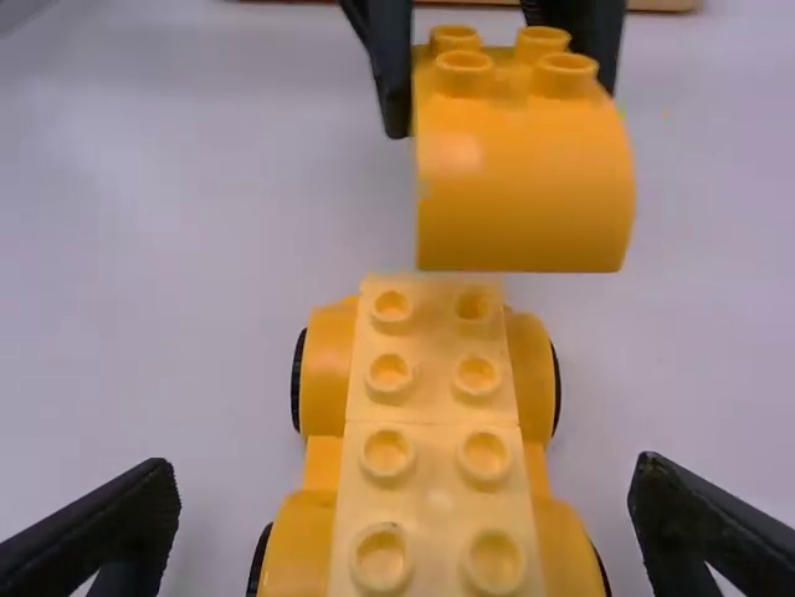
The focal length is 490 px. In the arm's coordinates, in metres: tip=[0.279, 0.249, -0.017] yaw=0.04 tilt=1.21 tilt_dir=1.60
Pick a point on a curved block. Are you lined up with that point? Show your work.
Curved block: pixel (523, 187)
Spot straight below the gripper: (402, 483)
Offset right in the image ≈ 0.015 m
Offset up in the image ≈ 0.018 m
Image right, in the arm's axes = (cos(yaw), sin(yaw)) = (cos(0.04), sin(0.04)) = (0.999, 0.040)
Image up, in the arm's axes = (-sin(yaw), cos(yaw)) = (-0.040, 0.999)
Move = offset right × image right + offset up × image up = 0.015 × (0.999, 0.040) + 0.018 × (-0.040, 0.999) = (0.014, 0.019) m
Target = tip + move = (0.279, 0.249) + (0.014, 0.019) = (0.293, 0.268) m
Distance to move = √(0.014² + 0.019²) = 0.024 m
Lined up (within 0.02 m)? 0.024 ≥ 0.02, so no
